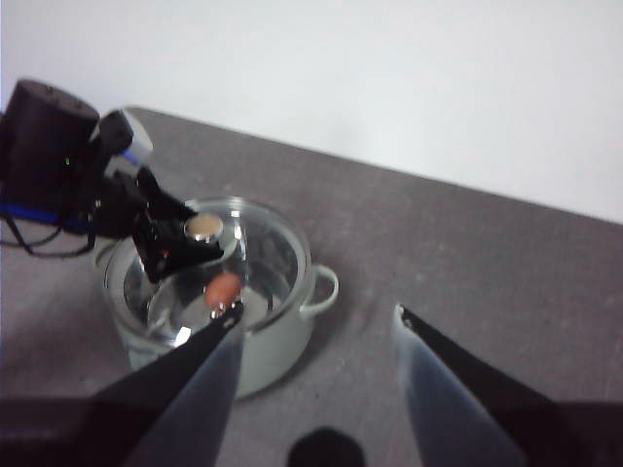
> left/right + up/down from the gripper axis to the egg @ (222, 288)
To line the gripper up with the egg @ (222, 288) in its own frame, it should move 12 cm left and 19 cm down.
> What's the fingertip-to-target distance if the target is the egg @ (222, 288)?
The egg @ (222, 288) is located 44 cm from the end effector's fingertips.
